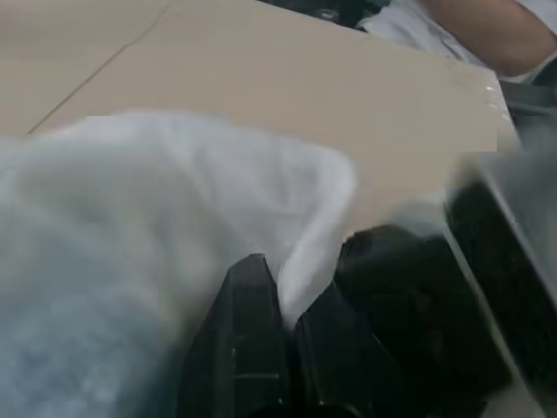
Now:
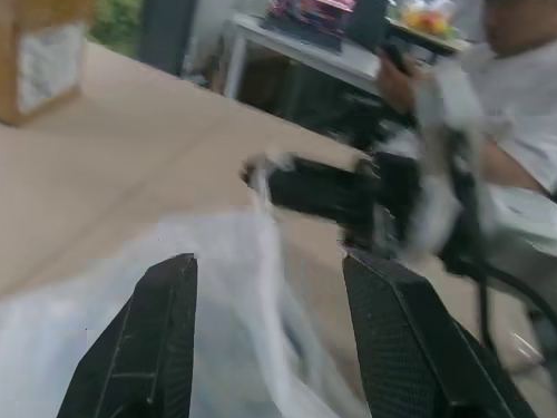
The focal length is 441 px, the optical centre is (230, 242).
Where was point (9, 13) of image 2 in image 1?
out of view
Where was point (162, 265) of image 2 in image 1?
on the gripper
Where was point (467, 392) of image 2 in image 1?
on the gripper
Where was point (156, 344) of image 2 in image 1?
on the gripper
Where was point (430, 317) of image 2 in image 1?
on the gripper
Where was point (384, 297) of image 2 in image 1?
on the gripper
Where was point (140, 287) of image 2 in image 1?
on the gripper
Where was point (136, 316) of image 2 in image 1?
on the gripper
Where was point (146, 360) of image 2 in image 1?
on the gripper
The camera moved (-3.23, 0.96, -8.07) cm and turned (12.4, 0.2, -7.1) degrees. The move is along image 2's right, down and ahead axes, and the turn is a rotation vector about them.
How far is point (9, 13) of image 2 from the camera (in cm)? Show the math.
In image 1: out of view, so can't triangulate
Estimated depth ≈ 38.7 cm
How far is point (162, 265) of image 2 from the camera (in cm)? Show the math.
In image 1: it moves with the camera, so can't triangulate
Estimated depth ≈ 8.8 cm
